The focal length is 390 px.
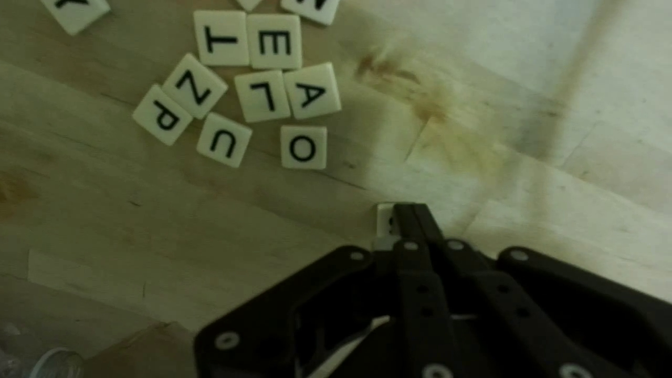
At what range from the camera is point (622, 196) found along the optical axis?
0.167m

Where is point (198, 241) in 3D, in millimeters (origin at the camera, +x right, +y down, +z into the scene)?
(-68, 25, 188)

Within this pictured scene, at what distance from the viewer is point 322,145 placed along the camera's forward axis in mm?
159

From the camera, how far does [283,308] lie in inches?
3.76

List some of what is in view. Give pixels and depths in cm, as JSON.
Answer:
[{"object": "single tile", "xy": [384, 218], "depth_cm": 17.7}]

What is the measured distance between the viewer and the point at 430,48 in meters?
0.141

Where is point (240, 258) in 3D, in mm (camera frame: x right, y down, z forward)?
(-49, 34, 192)

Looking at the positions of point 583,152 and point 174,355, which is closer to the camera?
point 583,152

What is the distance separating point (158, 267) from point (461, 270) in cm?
15.4

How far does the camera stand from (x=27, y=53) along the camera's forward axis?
14.8 cm

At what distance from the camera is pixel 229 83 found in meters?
0.149

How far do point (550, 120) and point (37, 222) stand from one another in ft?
0.774

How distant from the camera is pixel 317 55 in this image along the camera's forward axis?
0.472 feet

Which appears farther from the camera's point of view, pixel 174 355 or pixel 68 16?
pixel 174 355

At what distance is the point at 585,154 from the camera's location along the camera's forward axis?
6.24 inches

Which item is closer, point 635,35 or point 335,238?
point 635,35

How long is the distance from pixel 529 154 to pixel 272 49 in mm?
111

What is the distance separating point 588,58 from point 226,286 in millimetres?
189
